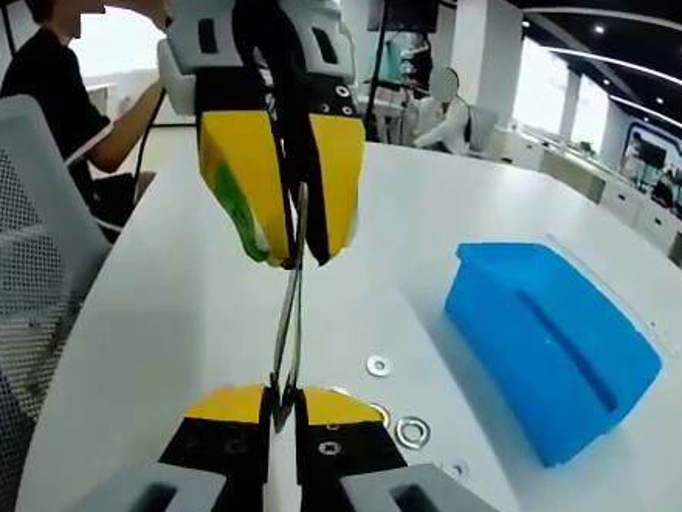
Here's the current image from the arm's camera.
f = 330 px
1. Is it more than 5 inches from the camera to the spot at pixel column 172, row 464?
no
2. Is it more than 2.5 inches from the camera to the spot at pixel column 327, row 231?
yes
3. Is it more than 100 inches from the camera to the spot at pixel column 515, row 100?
yes
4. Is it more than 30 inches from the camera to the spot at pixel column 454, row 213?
no
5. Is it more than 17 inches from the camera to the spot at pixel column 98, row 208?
yes
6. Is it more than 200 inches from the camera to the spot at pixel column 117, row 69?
no
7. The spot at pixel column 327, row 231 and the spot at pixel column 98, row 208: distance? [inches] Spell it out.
thirty-four inches
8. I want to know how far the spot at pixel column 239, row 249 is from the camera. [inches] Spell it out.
eleven inches
